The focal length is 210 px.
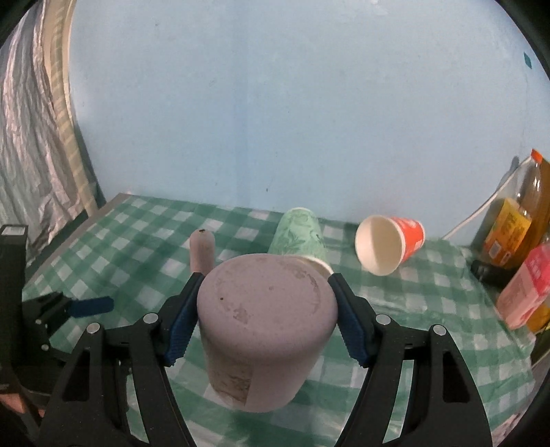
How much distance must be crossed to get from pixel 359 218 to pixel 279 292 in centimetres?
31.4

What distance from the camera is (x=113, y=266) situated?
271 millimetres

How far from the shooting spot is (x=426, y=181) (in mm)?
279

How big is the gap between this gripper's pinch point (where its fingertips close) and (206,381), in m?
0.139

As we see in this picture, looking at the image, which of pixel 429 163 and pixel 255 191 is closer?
pixel 429 163

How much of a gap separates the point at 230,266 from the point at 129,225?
359 mm

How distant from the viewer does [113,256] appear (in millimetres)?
289

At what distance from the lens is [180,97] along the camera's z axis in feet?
1.004

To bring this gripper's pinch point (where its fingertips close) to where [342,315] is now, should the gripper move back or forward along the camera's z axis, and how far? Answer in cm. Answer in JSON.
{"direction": "back", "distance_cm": 4.0}

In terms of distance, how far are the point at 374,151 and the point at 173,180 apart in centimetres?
38.7

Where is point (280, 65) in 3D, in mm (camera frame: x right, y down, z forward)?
(20, -227, 245)

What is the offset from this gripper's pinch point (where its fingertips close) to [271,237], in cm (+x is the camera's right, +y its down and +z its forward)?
(0.6, -1.3, 21.2)

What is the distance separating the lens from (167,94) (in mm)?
305

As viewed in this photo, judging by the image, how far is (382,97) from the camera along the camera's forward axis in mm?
233

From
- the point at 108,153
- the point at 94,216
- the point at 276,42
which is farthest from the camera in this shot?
the point at 108,153

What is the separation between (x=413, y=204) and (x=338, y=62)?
265 mm

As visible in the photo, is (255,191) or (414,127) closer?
(414,127)

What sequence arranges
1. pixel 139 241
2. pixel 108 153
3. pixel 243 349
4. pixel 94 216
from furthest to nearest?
1. pixel 108 153
2. pixel 94 216
3. pixel 139 241
4. pixel 243 349

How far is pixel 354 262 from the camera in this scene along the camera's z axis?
0.296 meters

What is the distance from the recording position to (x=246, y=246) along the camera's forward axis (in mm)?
322

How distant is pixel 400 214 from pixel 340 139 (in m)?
0.175

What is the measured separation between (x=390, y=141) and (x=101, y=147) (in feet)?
2.149

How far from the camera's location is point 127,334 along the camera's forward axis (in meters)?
0.064

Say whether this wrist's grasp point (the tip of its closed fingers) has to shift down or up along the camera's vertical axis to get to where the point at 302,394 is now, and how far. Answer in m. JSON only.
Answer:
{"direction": "down", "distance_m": 0.128}

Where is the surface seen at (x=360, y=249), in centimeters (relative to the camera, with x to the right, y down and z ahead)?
(14.4, 4.0, 30.2)

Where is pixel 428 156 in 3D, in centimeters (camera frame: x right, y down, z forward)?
(25.9, -10.7, 25.6)

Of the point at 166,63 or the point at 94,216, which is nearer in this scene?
the point at 166,63
